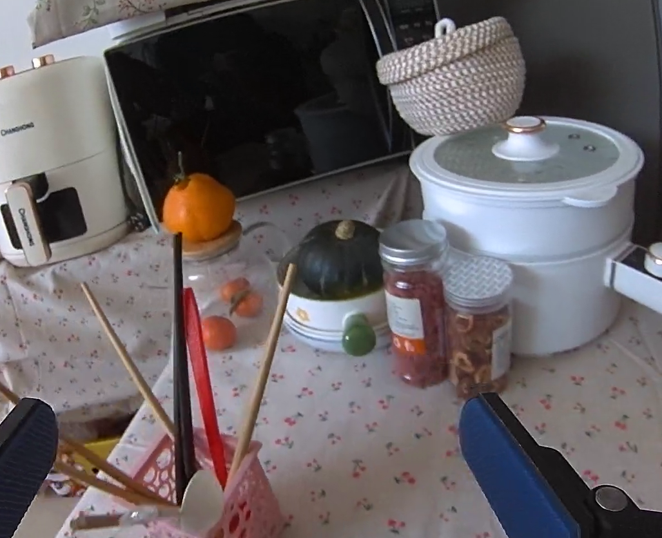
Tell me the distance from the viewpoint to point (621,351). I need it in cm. approx. 41.3 centimeters
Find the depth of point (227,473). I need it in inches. approx. 11.2 inches
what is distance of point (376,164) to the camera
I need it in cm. approx. 71.1 centimeters
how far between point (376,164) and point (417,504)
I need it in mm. approx. 507 millimeters
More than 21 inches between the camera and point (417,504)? nope
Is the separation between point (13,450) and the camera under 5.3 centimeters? nope
